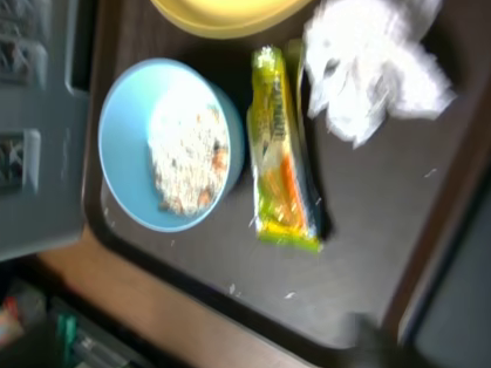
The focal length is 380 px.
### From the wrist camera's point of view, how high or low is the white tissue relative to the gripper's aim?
0.051 m up.

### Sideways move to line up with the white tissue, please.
0.092 m right.

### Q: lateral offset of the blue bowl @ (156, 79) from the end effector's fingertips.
0.034 m left.

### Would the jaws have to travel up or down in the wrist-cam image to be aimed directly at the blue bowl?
Up.

